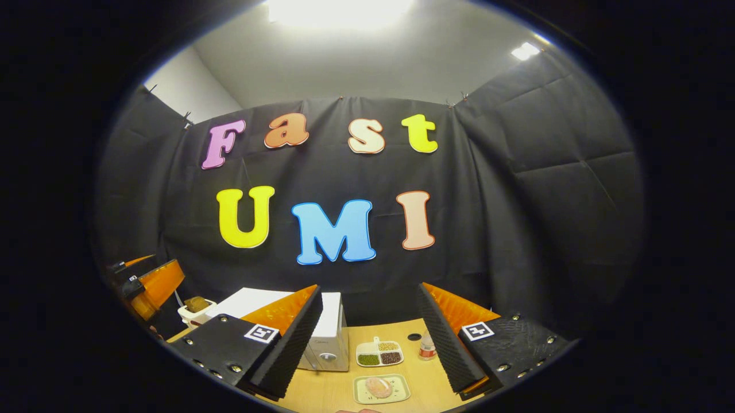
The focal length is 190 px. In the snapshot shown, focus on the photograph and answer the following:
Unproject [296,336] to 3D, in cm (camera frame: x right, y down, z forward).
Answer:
(-4.1, 8.2, 7.4)

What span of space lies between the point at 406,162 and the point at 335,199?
15.94 inches

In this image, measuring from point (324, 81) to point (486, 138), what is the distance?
2.037m

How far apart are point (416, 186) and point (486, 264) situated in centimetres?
57.0

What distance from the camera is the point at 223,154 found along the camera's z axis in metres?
0.682

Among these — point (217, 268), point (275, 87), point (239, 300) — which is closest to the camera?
point (239, 300)

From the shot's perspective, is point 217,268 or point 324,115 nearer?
point 217,268

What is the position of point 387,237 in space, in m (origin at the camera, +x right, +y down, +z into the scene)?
(0.087, 0.137, 0.799)

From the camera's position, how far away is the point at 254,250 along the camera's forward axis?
67.7 cm

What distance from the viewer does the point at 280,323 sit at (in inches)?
3.07

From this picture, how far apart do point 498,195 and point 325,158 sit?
2.725 ft

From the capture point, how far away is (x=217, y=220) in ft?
2.113

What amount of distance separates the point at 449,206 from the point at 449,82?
2075 millimetres

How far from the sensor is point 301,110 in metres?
0.812

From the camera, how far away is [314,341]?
12.28 inches

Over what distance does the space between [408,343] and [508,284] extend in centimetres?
49.1

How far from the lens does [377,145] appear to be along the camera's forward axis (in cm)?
85.9

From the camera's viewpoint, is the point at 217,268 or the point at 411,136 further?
the point at 411,136

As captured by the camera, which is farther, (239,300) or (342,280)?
(342,280)

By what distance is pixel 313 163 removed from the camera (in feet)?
2.585

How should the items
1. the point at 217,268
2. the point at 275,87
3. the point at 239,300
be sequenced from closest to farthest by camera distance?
the point at 239,300
the point at 217,268
the point at 275,87

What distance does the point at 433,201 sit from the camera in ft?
2.808

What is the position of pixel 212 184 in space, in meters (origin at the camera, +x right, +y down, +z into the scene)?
(-0.773, -0.146, 0.653)
